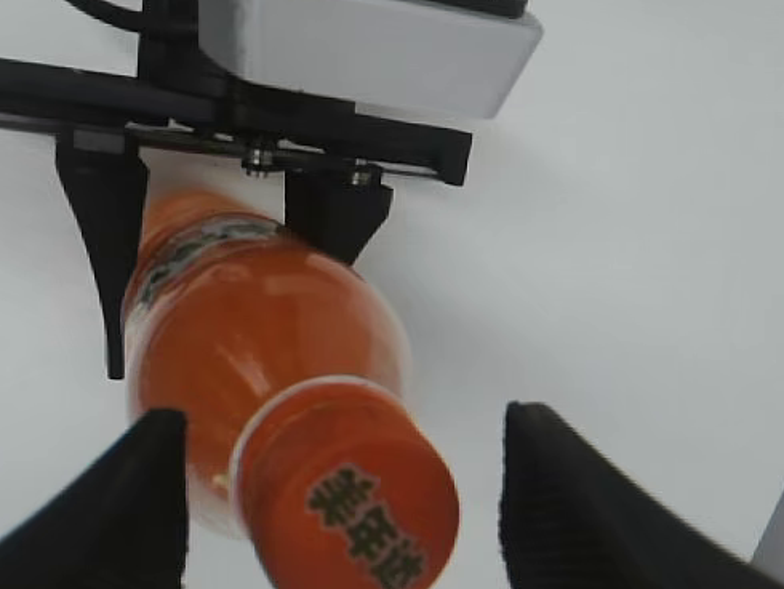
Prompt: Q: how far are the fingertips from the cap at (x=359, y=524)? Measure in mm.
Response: 16 mm.

